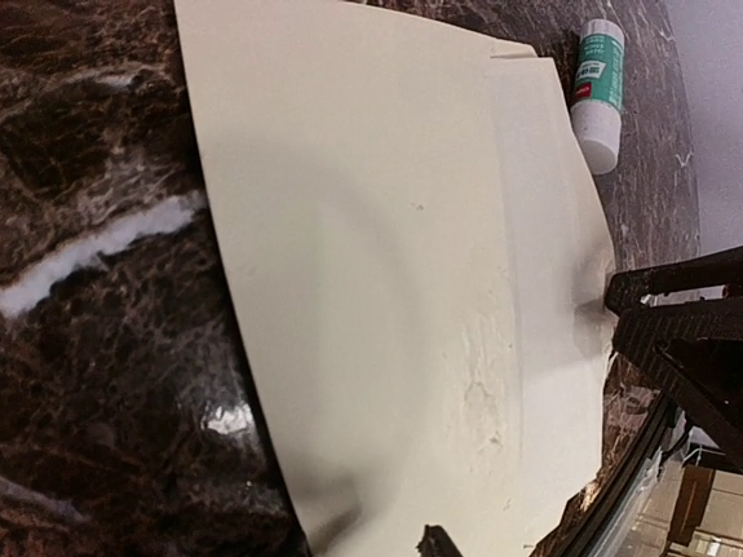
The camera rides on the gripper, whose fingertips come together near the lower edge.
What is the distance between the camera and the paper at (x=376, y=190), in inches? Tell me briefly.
Roughly 3.8 inches from the viewpoint.
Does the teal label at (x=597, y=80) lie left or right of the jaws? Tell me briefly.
Right, as far as I can tell.
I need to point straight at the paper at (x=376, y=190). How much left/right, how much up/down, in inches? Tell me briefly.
Go 0.1 inches right and 2.8 inches up.
